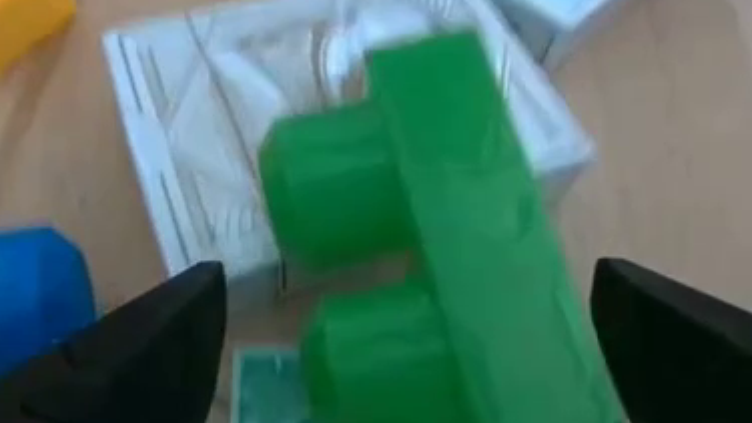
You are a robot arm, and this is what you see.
If you subtract the horizontal image position of the white flat ribbed card @ (209, 81) from that of the green plastic two-stud brick @ (424, 261), measured from the left edge, is the result positive?
=> yes
Which of the green plastic two-stud brick @ (424, 261) or the white flat ribbed card @ (209, 81) would a ball rolled straight from the camera at constant speed take longer to hit, if aimed at each in turn?
=> the white flat ribbed card
To guard the green plastic two-stud brick @ (424, 261) against a sideways collision with the white flat ribbed card @ (209, 81), on which side of the green plastic two-stud brick @ (424, 261) should a bumper go, right or left?
=> left
In a depth visualization where nearer surfaces are drawn brighter, which would appear darker, the white flat ribbed card @ (209, 81) or the green plastic two-stud brick @ (424, 261)?
=> the white flat ribbed card
